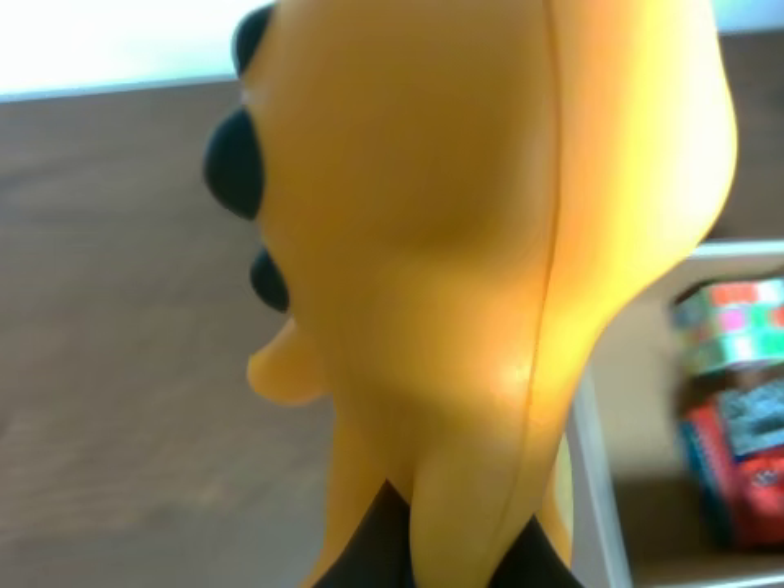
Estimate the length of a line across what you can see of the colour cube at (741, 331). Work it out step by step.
True size ≈ 5.9 cm
Opposite edges: (734, 281), (747, 365)
Size in pixels = sqrt((747 - 734)^2 + (365 - 281)^2) = 85 px
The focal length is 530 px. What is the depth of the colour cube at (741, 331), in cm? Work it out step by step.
Distance from the camera = focal length * true size / size in pixels = 530 * 5.9 / 85 = 36.8 cm
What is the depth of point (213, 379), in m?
0.37
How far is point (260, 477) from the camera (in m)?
0.35
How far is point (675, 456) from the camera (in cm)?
38.1
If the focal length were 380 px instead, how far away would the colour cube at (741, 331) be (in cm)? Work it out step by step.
Distance from the camera = focal length * true size / size in pixels = 380 * 5.9 / 85 = 26.4 cm
